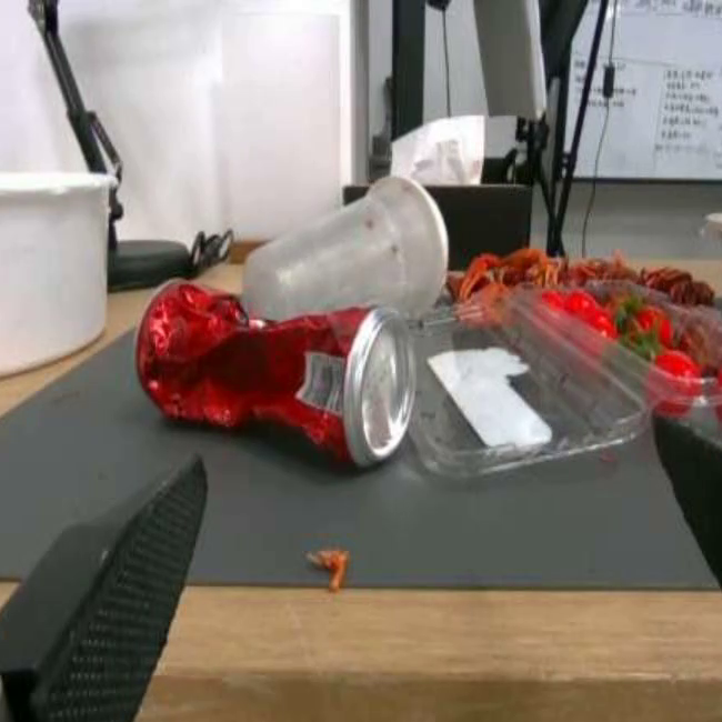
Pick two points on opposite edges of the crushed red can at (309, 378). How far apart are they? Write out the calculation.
Physical size ≈ 14.0 cm
Edge pixels: (136, 355), (414, 392)
Size in the image = sqrt((414 - 136)^2 + (392 - 355)^2) = 280 px
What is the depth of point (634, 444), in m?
0.257
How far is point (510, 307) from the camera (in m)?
0.383
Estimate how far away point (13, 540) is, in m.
0.198
